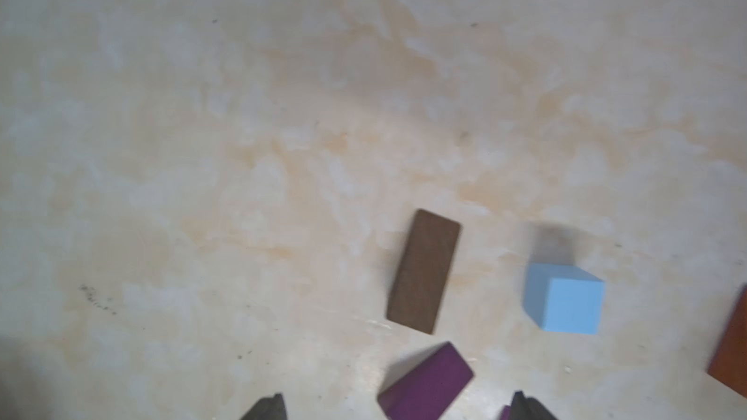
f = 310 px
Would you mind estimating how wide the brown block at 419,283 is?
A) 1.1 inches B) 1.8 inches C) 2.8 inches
A

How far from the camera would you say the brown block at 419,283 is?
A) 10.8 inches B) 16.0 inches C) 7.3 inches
C

